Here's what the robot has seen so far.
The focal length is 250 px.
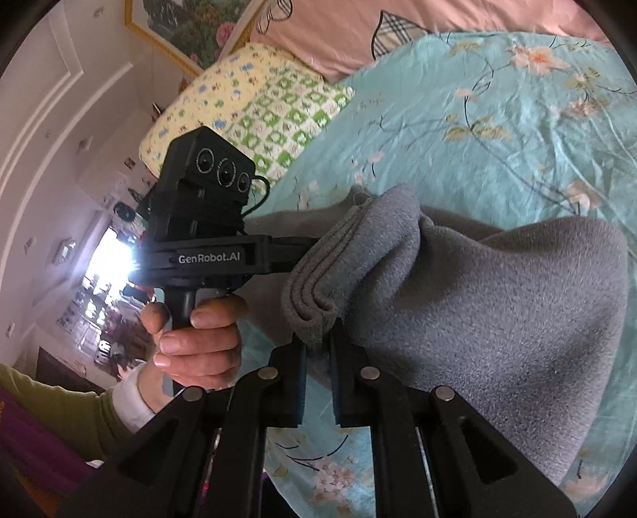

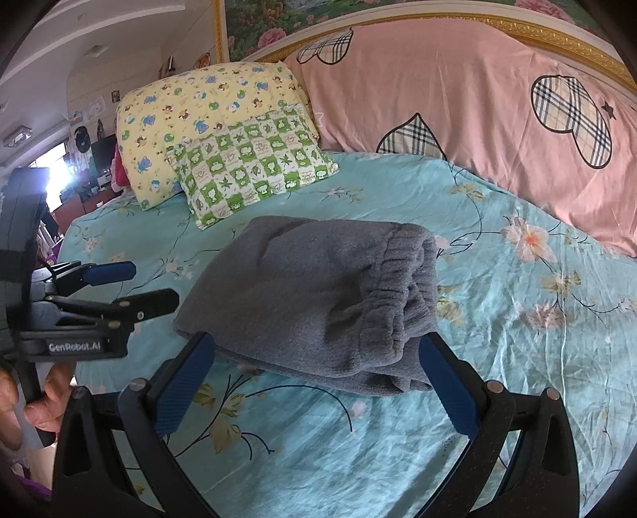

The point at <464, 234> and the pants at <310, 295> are 0.274 meters apart.
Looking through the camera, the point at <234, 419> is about 0.162 meters away.
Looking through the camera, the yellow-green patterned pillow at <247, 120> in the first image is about 0.506 meters away.
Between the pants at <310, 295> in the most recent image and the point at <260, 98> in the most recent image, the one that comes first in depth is the pants at <310, 295> in the most recent image.
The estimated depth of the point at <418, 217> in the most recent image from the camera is 0.366 meters.
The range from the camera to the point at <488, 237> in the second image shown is 0.305 meters.
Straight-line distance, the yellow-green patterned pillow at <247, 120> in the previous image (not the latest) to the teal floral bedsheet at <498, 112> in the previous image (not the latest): 0.527 meters.
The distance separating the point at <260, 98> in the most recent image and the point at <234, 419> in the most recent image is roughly 0.664 meters.
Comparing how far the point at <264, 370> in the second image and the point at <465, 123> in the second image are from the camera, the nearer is the point at <264, 370> in the second image.
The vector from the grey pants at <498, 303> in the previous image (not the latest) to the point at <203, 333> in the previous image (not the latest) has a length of 0.171 meters.
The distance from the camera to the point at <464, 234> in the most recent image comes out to 0.321 meters.
